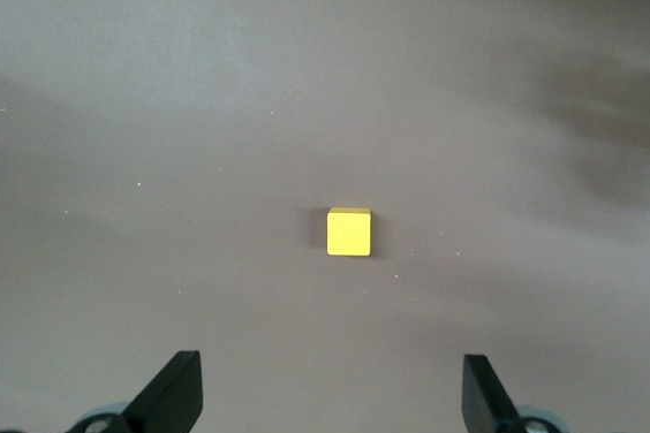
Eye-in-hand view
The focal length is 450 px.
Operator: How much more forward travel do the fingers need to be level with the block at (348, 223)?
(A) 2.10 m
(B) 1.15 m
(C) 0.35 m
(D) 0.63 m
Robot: C
